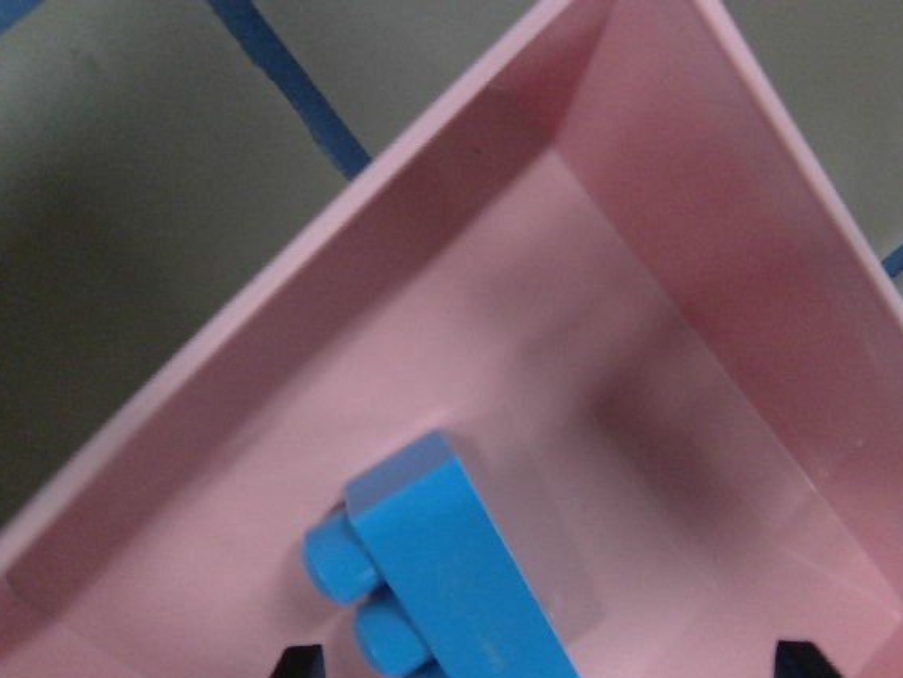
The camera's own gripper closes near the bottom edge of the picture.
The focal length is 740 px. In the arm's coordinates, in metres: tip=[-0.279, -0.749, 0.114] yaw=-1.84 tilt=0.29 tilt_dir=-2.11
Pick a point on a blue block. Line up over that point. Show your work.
Blue block: at (457, 605)
Where the gripper would land: (471, 531)
Offset right in the picture: about -0.005 m
Offset up in the picture: about -0.024 m
Picture right, in the arm's axes = (cos(yaw), sin(yaw)) = (cos(-1.84), sin(-1.84)) = (-0.266, -0.964)
Picture up, in the arm's axes = (-sin(yaw), cos(yaw)) = (0.964, -0.266)
Move = offset right * picture right + offset up * picture up = -0.005 * (-0.266, -0.964) + (-0.024) * (0.964, -0.266) = (-0.022, 0.011) m
Target = tip + move = (-0.279, -0.749) + (-0.022, 0.011) = (-0.301, -0.738) m
Distance to move = sqrt((-0.022)^2 + 0.011^2) = 0.025 m
Lined up to begin with (within 0.02 m)? 0.025 >= 0.02, so no
